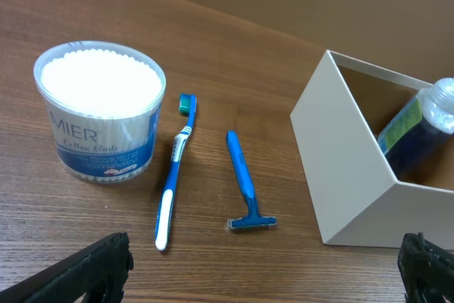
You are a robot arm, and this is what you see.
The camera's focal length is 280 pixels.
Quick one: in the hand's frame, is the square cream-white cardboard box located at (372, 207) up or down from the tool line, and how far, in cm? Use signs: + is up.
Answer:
-6.2
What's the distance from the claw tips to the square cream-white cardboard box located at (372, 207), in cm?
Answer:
14.3
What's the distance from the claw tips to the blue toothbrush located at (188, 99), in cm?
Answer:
25.7
